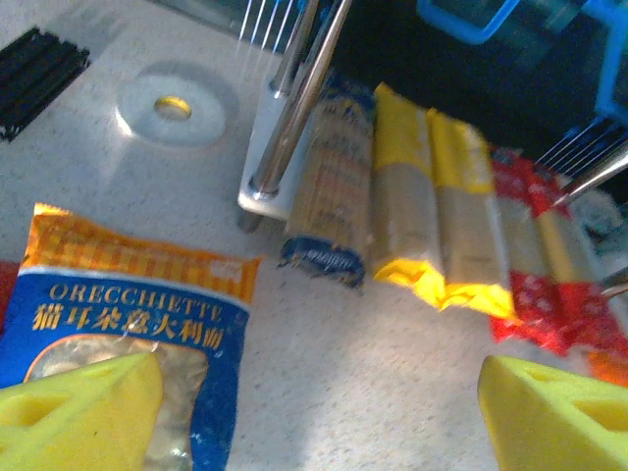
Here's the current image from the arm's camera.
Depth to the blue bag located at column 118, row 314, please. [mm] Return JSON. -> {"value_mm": 257}
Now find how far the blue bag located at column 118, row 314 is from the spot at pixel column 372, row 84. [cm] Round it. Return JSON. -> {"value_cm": 55}
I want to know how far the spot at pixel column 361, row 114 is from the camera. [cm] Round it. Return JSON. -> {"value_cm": 44}
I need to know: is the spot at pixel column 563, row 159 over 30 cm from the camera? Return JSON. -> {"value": true}
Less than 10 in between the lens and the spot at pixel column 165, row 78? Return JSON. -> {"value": false}
